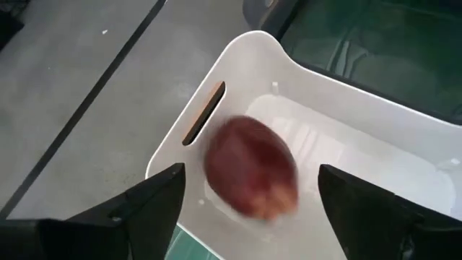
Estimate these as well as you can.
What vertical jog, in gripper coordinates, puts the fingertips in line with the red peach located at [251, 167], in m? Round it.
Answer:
0.02 m down.
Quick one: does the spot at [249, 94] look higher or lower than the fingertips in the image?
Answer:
Higher.
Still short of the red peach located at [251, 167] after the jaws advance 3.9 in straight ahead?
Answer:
No.
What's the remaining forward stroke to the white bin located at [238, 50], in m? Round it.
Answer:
0.09 m.
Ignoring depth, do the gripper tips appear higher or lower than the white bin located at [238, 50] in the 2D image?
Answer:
Lower.
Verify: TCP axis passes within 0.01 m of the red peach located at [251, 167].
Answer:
No.
